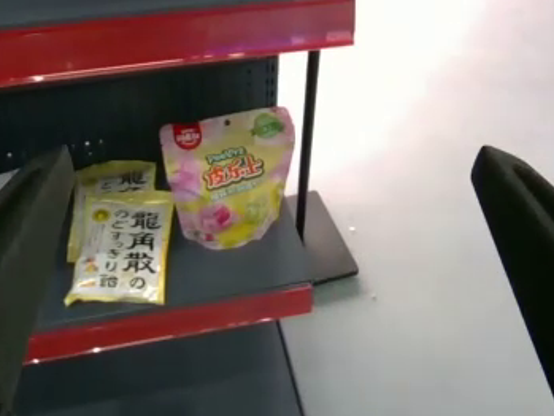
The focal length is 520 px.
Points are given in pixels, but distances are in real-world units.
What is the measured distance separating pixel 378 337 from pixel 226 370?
0.400 meters

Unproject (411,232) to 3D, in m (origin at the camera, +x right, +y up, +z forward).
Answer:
(0.370, -0.068, 1.491)

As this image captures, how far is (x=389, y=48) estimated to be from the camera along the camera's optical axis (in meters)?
2.083

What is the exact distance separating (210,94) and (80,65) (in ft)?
1.524

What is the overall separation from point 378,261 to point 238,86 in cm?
74.3

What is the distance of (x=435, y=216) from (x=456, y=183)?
6.52 inches

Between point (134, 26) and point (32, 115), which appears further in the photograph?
point (32, 115)

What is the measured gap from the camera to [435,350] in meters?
1.263

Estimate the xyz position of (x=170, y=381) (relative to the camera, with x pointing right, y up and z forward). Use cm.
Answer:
(-20.9, -34.2, 103.3)

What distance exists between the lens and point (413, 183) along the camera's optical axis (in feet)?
5.316

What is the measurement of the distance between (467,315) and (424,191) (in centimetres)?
41.2

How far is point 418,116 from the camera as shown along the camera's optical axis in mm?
1831

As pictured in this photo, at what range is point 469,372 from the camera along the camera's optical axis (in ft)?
4.064

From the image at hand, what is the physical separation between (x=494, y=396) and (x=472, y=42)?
1.459 m

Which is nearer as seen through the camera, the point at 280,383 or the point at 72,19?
the point at 72,19

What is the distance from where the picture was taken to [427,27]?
2.195 meters

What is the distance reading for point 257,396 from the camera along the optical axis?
3.389ft

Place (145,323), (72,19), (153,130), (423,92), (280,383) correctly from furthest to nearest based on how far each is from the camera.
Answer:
(423,92)
(280,383)
(153,130)
(145,323)
(72,19)

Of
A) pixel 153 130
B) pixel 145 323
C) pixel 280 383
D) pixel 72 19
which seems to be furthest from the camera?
pixel 280 383

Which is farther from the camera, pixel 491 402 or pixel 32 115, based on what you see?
pixel 491 402

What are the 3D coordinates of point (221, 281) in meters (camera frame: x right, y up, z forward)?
(-0.077, -0.103, 0.730)

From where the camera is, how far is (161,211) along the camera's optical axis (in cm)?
78.0

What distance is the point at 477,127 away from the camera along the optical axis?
71.47 inches
